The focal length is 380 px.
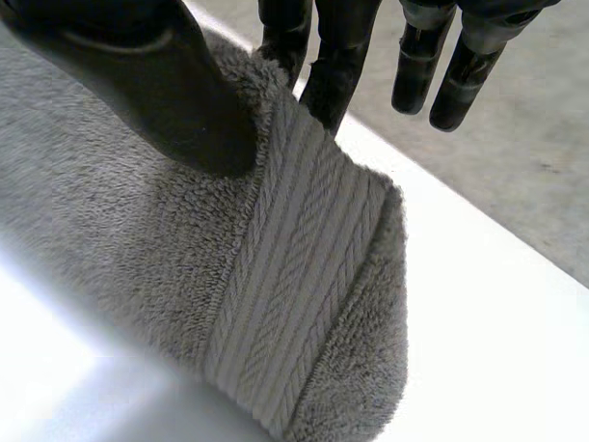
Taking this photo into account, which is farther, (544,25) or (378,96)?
(378,96)

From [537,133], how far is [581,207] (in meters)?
0.127

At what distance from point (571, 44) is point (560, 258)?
1.018 feet

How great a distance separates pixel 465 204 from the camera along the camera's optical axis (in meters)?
0.607

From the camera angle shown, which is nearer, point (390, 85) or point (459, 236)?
point (459, 236)

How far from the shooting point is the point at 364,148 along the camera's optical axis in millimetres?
600

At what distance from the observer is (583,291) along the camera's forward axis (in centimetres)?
54.7

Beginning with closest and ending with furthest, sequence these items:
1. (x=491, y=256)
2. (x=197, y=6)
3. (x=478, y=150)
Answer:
1. (x=491, y=256)
2. (x=478, y=150)
3. (x=197, y=6)

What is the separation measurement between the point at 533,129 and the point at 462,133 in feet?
0.326

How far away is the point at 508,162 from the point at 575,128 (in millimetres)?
95

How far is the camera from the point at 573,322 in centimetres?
43.8

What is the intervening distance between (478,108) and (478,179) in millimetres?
113

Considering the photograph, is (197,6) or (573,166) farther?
(197,6)

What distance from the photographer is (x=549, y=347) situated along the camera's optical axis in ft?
1.180

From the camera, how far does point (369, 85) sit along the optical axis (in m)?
0.665

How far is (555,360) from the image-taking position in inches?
13.71

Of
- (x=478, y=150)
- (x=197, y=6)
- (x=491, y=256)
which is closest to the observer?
(x=491, y=256)

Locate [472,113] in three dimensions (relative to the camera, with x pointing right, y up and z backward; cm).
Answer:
(28.2, 17.0, -59.4)

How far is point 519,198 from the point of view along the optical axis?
593 millimetres

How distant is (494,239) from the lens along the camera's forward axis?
0.529 metres

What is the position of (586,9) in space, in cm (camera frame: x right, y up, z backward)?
(38.4, 27.9, -49.1)

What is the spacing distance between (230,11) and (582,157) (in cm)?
68.1

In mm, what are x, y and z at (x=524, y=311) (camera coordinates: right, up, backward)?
(239, -94, -392)
